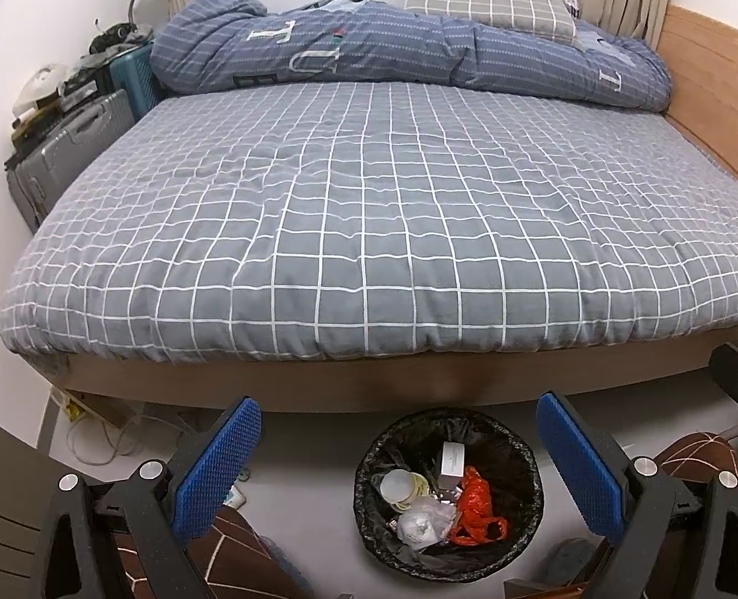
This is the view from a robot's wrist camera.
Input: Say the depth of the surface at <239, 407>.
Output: That's 10.3 centimeters.
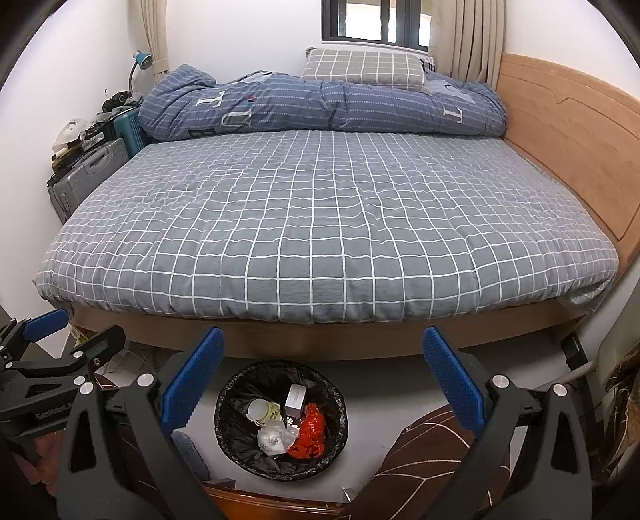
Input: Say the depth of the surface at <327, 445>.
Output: That's 41.9 centimeters.
